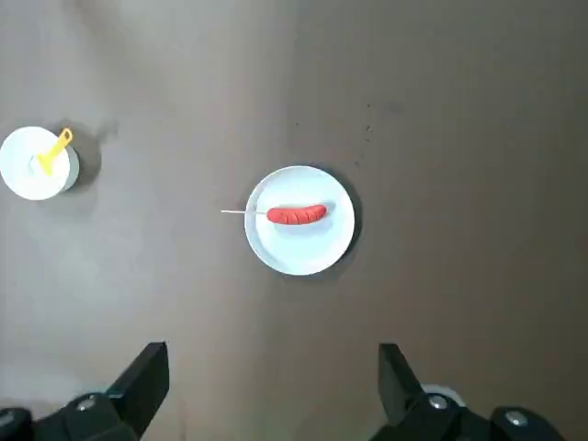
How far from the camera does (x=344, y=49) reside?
584 millimetres

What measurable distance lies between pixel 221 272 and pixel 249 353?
156 millimetres

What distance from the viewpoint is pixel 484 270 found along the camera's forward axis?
0.609m

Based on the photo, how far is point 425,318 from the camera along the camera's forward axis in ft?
2.040

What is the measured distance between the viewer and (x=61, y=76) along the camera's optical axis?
608 millimetres

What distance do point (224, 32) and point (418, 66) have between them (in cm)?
32.6

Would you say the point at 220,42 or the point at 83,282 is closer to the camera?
the point at 220,42

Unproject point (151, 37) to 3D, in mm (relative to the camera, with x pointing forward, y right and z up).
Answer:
(594, -243, 311)

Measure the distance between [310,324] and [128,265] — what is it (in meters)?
0.344

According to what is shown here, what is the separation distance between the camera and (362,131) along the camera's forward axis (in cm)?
59.6

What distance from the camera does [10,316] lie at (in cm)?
65.3

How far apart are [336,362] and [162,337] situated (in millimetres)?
320

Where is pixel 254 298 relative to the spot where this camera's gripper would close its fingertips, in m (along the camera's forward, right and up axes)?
(0.475, -0.063, -0.080)

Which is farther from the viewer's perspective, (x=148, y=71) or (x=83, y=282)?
(x=83, y=282)

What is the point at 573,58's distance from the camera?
57.0 cm

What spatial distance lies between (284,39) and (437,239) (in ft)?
1.388

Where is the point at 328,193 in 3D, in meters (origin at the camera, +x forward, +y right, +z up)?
(0.600, 0.056, 0.048)

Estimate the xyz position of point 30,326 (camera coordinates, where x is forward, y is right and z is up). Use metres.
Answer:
(0.653, -0.490, -0.194)

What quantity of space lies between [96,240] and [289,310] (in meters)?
0.369

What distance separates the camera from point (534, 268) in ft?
1.984

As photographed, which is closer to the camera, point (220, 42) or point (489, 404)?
point (220, 42)

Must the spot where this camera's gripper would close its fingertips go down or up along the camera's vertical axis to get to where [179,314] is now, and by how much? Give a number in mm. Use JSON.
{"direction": "down", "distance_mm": 113}

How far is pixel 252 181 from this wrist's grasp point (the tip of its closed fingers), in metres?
0.477

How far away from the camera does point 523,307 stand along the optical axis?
612mm

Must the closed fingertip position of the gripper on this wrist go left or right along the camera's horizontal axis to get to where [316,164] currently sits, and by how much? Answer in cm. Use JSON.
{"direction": "right", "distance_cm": 4.5}
